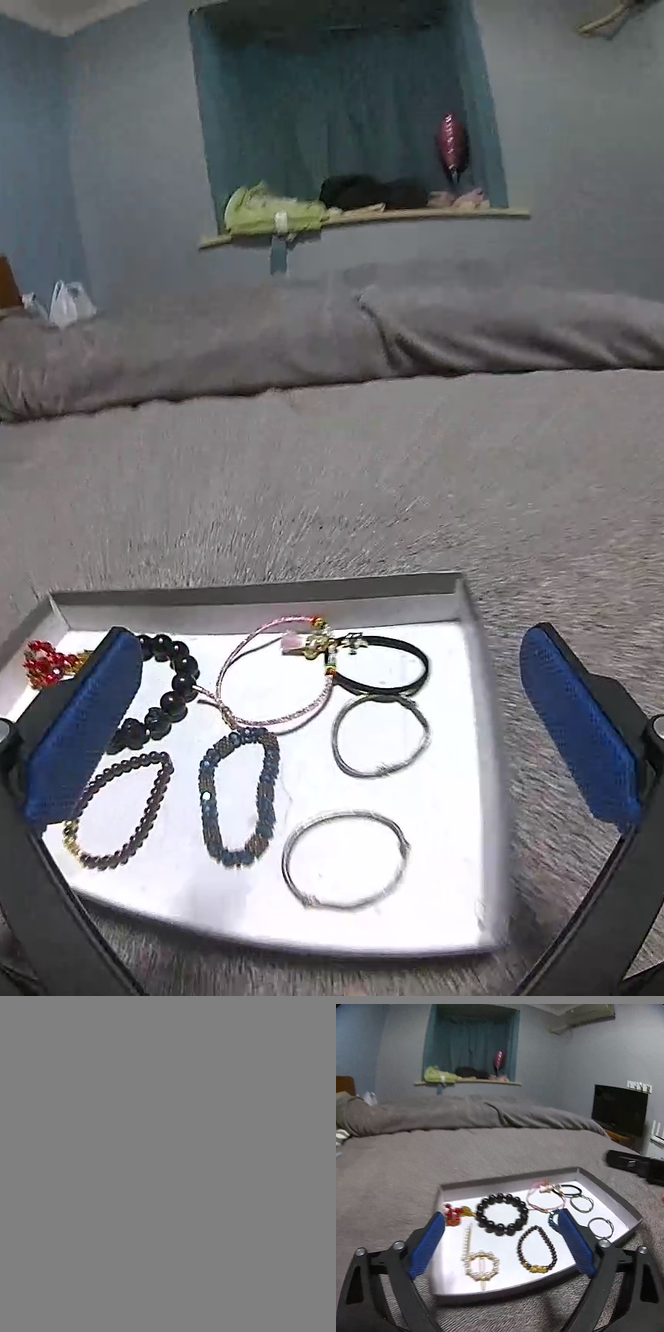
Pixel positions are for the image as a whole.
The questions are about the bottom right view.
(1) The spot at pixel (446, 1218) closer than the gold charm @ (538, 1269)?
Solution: no
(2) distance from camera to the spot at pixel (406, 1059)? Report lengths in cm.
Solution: Looks like 150.4 cm.
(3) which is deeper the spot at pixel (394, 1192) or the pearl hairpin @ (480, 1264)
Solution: The spot at pixel (394, 1192) is further away.
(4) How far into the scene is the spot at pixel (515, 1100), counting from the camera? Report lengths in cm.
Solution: Depth: 133.1 cm.
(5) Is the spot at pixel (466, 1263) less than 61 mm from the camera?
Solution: no
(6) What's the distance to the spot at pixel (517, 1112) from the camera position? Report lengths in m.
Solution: The camera is 0.787 m from the spot at pixel (517, 1112).
